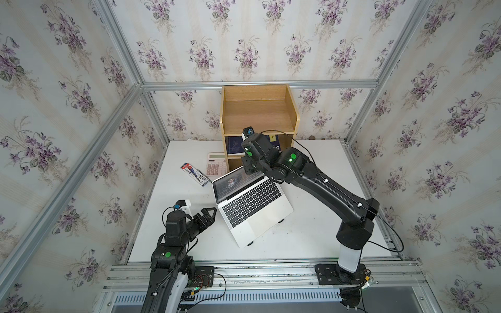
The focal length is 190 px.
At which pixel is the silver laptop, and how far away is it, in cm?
(249, 205), 85.7 cm
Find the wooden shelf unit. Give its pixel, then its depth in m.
(271, 110), 0.918 m
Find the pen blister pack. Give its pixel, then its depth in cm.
(196, 174), 104.3 cm
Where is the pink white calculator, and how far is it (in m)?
(216, 163), 1.075 m
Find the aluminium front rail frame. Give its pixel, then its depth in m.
(293, 282), 0.739 m
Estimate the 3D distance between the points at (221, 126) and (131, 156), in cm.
49.4
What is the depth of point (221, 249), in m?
0.92
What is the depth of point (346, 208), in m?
0.44
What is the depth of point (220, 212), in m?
0.81
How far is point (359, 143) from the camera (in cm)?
118.3
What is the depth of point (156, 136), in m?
1.15
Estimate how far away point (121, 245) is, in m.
0.83
